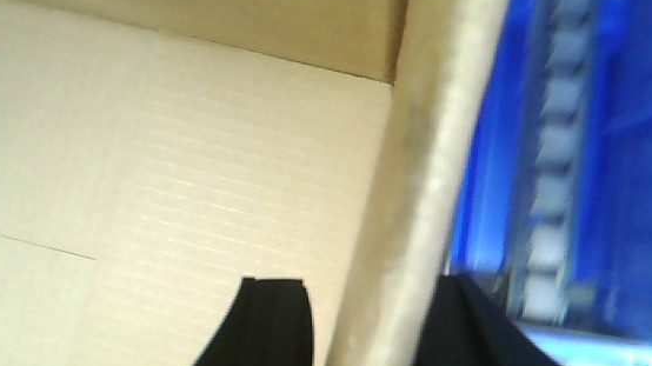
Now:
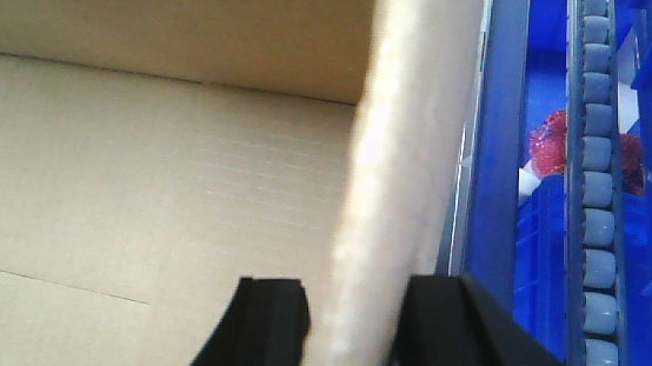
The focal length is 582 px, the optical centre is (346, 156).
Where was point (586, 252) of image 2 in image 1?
[543, 81]
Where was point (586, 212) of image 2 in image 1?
[549, 32]
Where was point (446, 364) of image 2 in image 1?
on the gripper
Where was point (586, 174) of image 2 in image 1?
out of view
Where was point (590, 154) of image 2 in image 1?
out of view
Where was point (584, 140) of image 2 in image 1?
out of view
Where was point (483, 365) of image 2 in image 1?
on the gripper
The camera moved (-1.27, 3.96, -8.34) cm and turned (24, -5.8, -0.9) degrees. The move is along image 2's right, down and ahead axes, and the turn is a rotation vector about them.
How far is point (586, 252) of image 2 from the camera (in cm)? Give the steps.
In image 1: (543, 81)
Lens distortion: small
With the camera's turn undone = (543, 81) rotated by (-24, 5.8, 0.9) degrees = (620, 336)
Parallax in y = 336 − 252 = 84 px
Pixels from centre = 336 − 156 = 180 px
Depth = (focal length × move down − pixels from centre × move ahead) ÷ parallax = (582 × 3.96 − 180 × (-8.34)) ÷ 84 = (2304.72 − (-1501.2)) ÷ 84 = 3805.92 ÷ 84 = 45.3 cm
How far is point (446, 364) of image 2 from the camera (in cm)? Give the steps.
In image 1: it moves with the camera, so can't triangulate
Depth by eye ≈ 8.8 cm
